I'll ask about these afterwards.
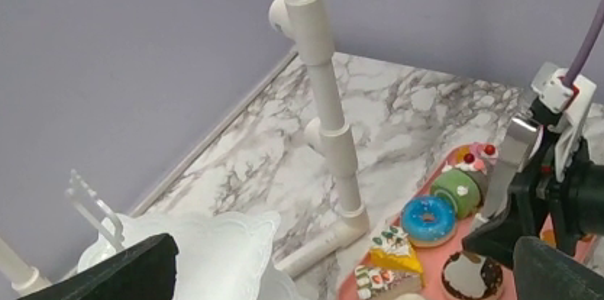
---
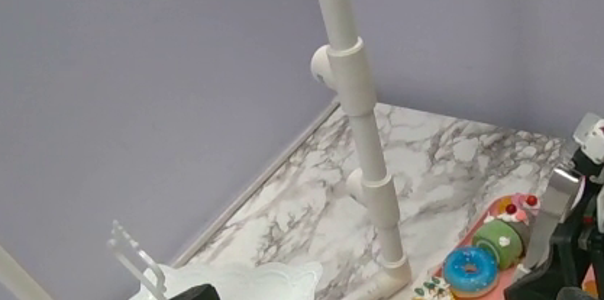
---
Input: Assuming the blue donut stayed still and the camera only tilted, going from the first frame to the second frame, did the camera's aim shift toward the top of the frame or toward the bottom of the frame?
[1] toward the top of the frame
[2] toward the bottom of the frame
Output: [1]
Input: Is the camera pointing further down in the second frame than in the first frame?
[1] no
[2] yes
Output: [1]
